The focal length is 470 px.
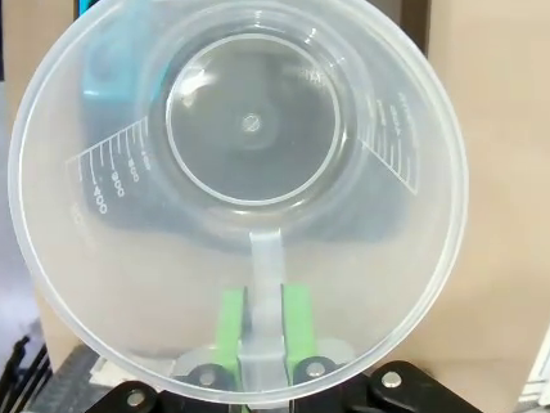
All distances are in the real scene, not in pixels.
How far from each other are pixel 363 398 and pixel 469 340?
1.489 ft

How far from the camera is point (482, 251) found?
1.467 feet

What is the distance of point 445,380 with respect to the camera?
510 mm

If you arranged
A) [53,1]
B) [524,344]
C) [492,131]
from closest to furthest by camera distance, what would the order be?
[53,1] → [492,131] → [524,344]

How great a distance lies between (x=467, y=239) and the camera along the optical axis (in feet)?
1.452

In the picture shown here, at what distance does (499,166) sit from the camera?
1.360 ft

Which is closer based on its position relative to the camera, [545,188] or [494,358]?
[545,188]

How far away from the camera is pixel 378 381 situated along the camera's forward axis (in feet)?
0.330

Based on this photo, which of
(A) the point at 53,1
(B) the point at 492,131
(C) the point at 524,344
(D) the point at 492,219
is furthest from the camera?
(C) the point at 524,344

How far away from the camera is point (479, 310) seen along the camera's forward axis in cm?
47.4

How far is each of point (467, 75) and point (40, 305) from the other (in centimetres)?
50.2

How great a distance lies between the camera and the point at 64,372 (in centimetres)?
44.4

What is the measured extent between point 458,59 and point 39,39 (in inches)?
14.84

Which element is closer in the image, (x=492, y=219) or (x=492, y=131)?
(x=492, y=131)

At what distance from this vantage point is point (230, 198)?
0.181 meters

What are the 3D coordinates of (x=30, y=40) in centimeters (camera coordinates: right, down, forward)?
(-22.1, -15.2, 36.7)

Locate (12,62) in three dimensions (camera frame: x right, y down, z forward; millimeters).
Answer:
(-244, -135, 374)

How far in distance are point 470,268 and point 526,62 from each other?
0.692ft

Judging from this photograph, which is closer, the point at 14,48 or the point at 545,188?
the point at 14,48

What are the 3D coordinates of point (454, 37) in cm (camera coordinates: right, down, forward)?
(16.0, -14.5, 37.2)

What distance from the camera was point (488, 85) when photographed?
0.386 m

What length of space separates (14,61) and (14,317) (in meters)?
1.543

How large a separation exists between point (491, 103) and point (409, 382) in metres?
0.364
